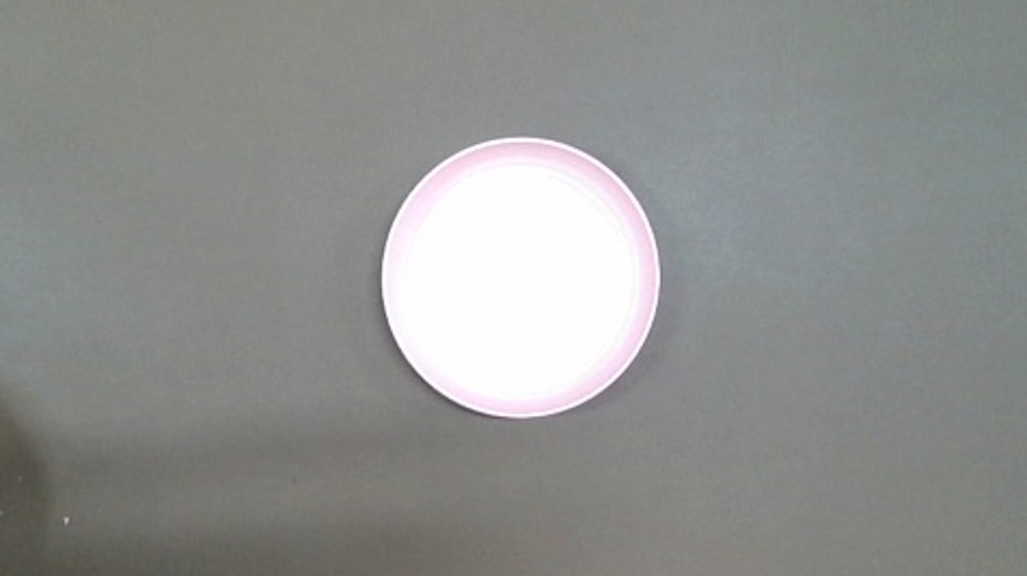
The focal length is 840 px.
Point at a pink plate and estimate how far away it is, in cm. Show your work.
Position in the image: (521, 279)
Edge pixels: (519, 139), (519, 417)
Apparent size = 417 - 139 = 278 px
Real size ≈ 19.5 cm
Depth = focal length * real size / apparent size = 840 * 19.5 / 278 = 58.9 cm
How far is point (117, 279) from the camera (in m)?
0.616
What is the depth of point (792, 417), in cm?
61.5
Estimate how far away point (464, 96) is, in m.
0.594
